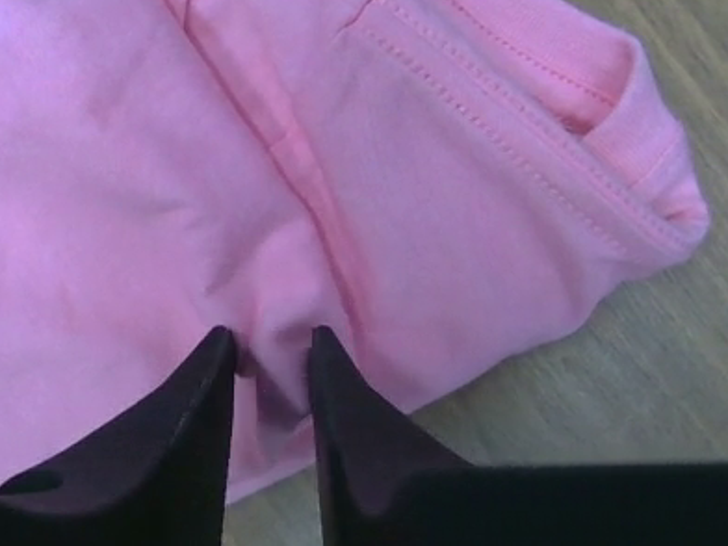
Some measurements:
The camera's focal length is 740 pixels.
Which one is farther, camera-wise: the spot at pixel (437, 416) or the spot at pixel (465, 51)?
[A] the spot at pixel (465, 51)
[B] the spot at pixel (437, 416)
[B]
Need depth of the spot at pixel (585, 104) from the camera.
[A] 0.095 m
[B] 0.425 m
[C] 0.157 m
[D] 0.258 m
[C]
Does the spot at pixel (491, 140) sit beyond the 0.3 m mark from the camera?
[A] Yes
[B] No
[B]
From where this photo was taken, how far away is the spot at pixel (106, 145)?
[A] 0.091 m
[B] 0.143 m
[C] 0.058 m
[B]
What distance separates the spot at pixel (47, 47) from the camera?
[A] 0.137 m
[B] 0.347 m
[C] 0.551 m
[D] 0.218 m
[A]
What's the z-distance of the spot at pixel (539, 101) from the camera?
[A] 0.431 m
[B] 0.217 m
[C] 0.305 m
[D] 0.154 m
[D]
